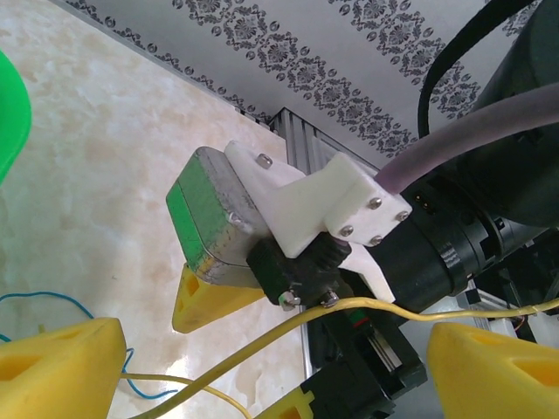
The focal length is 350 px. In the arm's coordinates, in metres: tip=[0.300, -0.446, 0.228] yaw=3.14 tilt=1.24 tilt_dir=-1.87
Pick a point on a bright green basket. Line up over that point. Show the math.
Bright green basket: pixel (14, 99)
Going straight down, the gripper lands: below the image
Offset right in the image: about -0.104 m
Offset up in the image: about 0.136 m
Image right, in the arm's axes = (cos(yaw), sin(yaw)) = (cos(3.14), sin(3.14)) = (-1.000, 0.002)
Image up, in the arm's axes = (-sin(yaw), cos(yaw)) = (-0.002, -1.000)
Move = offset right * image right + offset up * image up = -0.104 * (-1.000, 0.002) + 0.136 * (-0.002, -1.000) = (0.104, -0.136) m
Target = tip + move = (0.300, -0.446) + (0.104, -0.136) = (0.404, -0.582) m
Distance to move = sqrt(0.104^2 + (-0.136)^2) = 0.171 m
Lined up before the move (within 0.02 m)? 0.171 >= 0.02, so no
